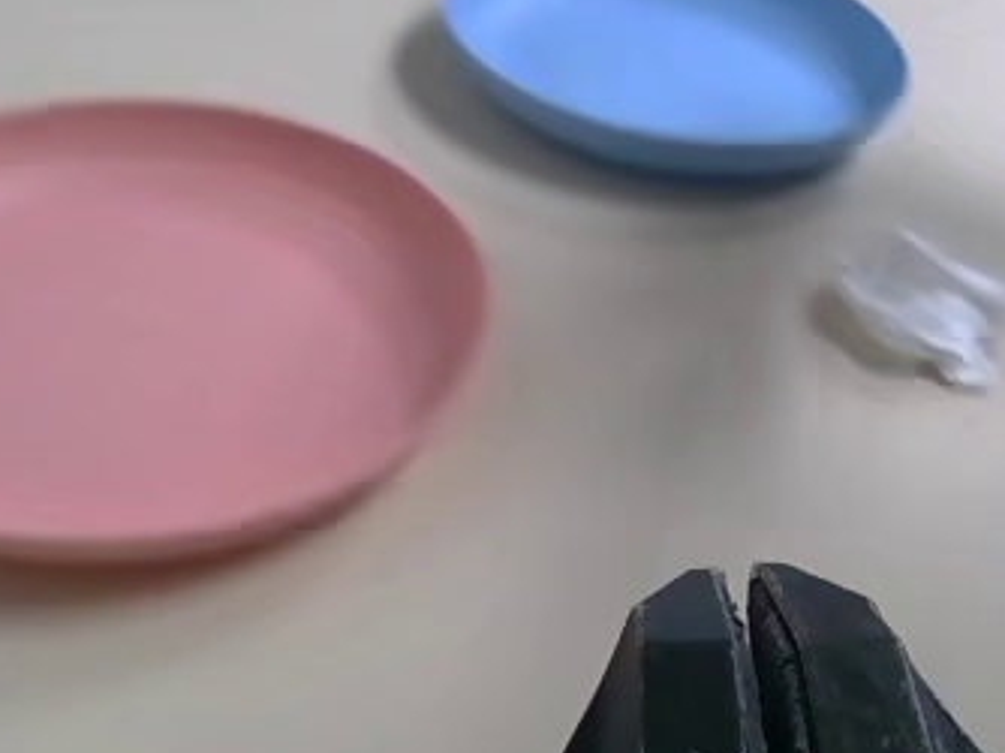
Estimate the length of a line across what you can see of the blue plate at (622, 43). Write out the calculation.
Physical size ≈ 18.5 cm
Opposite edges: (447, 9), (895, 98)
Size in pixels = √((895 - 447)² + (98 - 9)²) = 457 px
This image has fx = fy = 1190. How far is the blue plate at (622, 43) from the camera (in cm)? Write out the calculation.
Distance = focal length · physical size / size in pixels = 1190 · 18.5 / 457 = 48.2 cm
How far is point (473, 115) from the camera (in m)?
0.447
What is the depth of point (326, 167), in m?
0.378
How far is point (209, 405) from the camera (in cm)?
31.2
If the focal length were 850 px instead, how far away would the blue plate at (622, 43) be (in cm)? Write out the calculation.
Distance = focal length · physical size / size in pixels = 850 · 18.5 / 457 = 34.4 cm
